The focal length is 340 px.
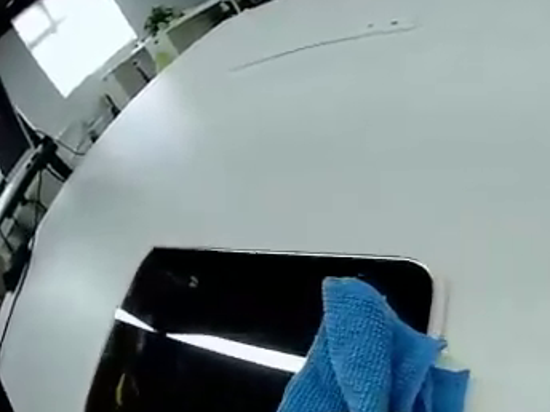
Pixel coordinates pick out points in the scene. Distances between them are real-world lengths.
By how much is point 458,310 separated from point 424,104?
6.77 inches

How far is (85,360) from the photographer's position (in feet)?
0.774

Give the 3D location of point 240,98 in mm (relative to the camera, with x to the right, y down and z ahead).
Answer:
(-46, -132, 398)

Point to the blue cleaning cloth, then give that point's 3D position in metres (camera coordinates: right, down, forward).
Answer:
[366, 360], at (0.029, 0.050, 0.098)

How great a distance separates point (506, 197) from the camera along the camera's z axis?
0.152 m

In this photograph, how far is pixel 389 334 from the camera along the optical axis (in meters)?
0.104

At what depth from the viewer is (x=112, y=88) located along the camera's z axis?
14.859 ft

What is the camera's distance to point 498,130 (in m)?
0.187

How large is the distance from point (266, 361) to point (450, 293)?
95 millimetres

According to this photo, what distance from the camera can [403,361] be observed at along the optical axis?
9.9cm

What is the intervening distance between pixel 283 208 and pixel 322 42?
0.306 m

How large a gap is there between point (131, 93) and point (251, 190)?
5.164 meters

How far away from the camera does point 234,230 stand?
234mm

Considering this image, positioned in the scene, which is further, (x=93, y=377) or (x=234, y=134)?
(x=234, y=134)

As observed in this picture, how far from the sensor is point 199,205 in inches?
11.06

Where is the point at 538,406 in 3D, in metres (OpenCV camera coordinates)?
(0.100, 0.076, 0.083)

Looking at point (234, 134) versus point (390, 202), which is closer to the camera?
point (390, 202)

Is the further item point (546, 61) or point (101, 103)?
point (101, 103)
